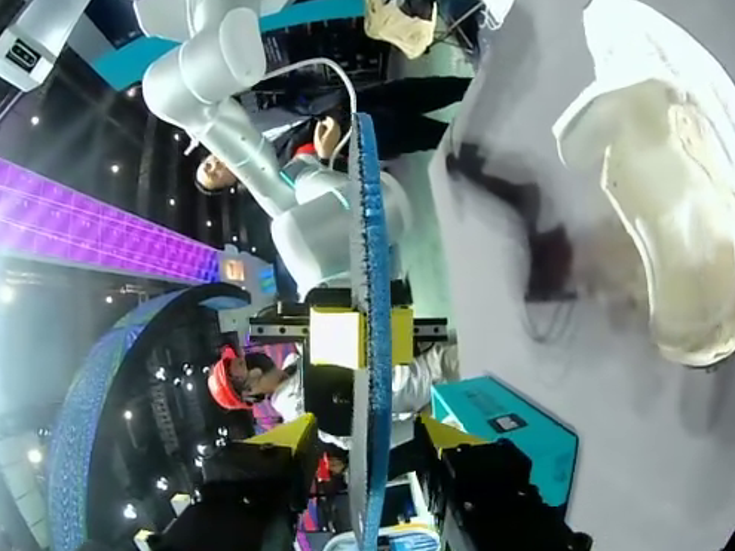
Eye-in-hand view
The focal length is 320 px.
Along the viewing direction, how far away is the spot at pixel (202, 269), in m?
About 5.372 metres

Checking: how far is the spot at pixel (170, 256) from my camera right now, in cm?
About 456.2 centimetres

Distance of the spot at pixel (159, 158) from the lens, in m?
About 4.551 metres

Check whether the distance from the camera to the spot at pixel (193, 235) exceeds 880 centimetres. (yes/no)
No

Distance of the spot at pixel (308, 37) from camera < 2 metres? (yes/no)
No

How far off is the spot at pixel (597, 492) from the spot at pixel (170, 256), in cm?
About 567.9 centimetres

